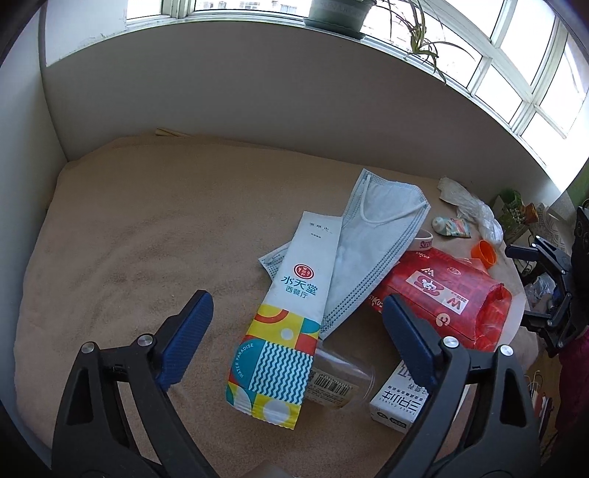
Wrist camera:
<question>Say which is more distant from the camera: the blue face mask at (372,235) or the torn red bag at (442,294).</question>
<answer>The blue face mask</answer>
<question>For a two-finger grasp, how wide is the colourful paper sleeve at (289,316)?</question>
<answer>Around 4.0 centimeters</answer>
